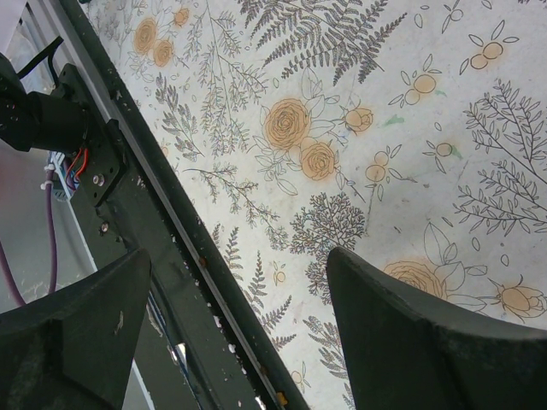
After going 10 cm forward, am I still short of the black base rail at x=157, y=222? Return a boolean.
True
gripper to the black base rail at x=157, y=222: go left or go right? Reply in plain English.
To bring the tool in line with the black base rail at x=157, y=222, nudge it left.
